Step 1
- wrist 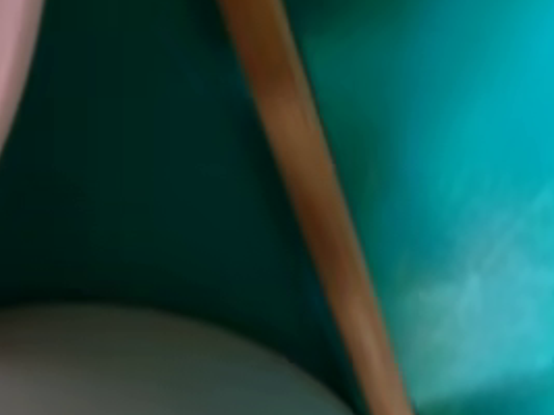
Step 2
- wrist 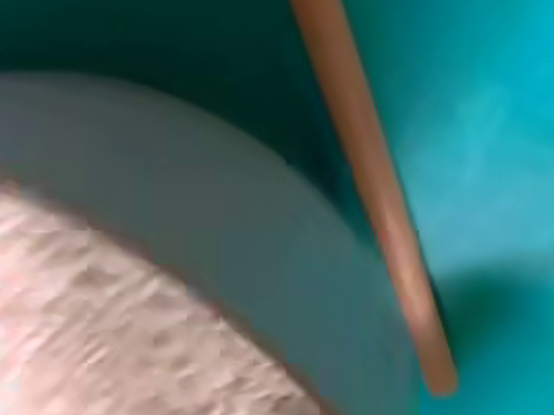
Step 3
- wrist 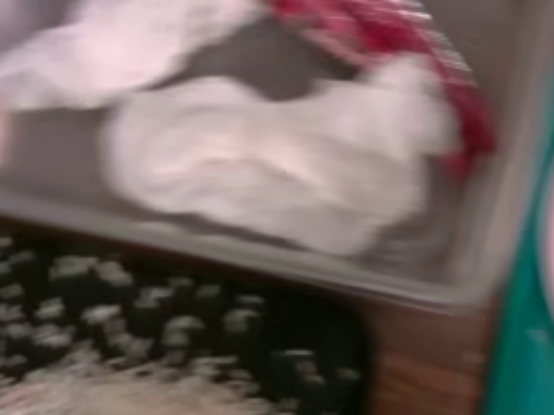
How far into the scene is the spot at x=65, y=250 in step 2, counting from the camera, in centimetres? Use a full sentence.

The z-distance from the camera to the spot at x=65, y=250 in step 2 is 13.7 cm.

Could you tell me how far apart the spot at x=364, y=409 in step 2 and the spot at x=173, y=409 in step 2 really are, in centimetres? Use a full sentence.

The 3D distance between the spot at x=364, y=409 in step 2 and the spot at x=173, y=409 in step 2 comes to 7.6 cm.

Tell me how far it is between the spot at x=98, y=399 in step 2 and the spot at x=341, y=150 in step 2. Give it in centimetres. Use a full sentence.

The actual distance between the spot at x=98, y=399 in step 2 and the spot at x=341, y=150 in step 2 is close to 7.3 cm.

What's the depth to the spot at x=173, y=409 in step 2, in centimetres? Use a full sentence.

From the lens, the spot at x=173, y=409 in step 2 is about 14.6 cm away.

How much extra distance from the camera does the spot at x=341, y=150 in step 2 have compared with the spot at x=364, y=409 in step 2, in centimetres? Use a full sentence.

How much farther the spot at x=341, y=150 in step 2 is than the spot at x=364, y=409 in step 2 from the camera: 4.1 cm.

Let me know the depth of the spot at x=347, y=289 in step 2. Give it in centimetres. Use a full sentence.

The estimated depth of the spot at x=347, y=289 in step 2 from the camera is 9.5 cm.

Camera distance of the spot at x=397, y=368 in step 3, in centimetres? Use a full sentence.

In camera coordinates, the spot at x=397, y=368 in step 3 has a depth of 31.6 cm.

